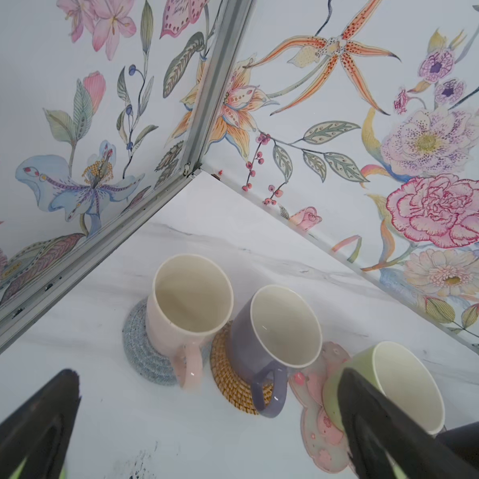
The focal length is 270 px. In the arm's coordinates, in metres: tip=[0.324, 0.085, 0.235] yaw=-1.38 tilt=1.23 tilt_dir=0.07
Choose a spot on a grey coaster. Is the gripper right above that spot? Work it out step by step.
Grey coaster: pixel (145, 356)
Spot straight below the gripper: (131, 458)
Error right in the picture ≈ -0.002 m
Error up in the picture ≈ 0.087 m
Picture right, in the arm's axes = (cos(yaw), sin(yaw)) = (cos(-1.38), sin(-1.38)) = (0.190, -0.982)
Picture up, in the arm's axes = (-sin(yaw), cos(yaw)) = (0.982, 0.190)
Move = error right * picture right + error up * picture up = -0.002 * (0.190, -0.982) + 0.087 * (0.982, 0.190) = (0.085, 0.018) m
New position = tip + move = (0.324, 0.085) + (0.085, 0.018) = (0.409, 0.103) m
Distance to move = sqrt(0.085^2 + 0.018^2) = 0.087 m
Lined up (within 0.02 m)? 0.087 >= 0.02, so no
